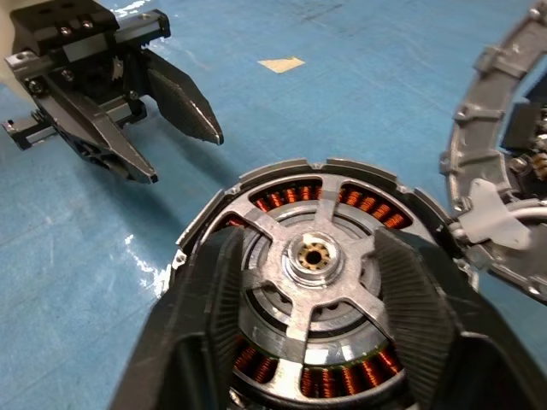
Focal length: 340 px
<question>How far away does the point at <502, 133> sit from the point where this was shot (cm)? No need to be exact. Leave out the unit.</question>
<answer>10</answer>
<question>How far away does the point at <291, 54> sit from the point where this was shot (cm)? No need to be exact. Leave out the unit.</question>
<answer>27</answer>
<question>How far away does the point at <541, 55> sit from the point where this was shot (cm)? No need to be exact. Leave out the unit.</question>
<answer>10</answer>
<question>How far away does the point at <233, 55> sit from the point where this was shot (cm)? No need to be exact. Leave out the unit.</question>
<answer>28</answer>
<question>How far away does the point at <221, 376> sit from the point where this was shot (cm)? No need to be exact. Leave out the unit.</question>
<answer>7</answer>
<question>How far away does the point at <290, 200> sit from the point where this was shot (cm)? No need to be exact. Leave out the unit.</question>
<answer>12</answer>
